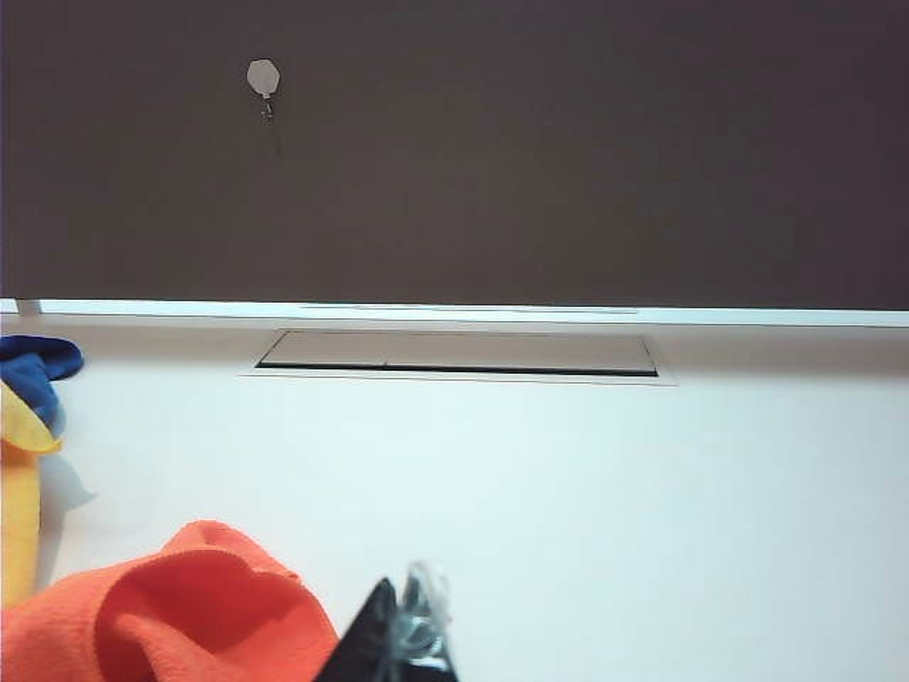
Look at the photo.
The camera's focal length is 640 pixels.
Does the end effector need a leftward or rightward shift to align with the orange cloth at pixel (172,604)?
My answer: left.

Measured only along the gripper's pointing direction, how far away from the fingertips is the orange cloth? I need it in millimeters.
About 106 mm, forward only.

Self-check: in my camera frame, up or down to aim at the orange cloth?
Should be down.

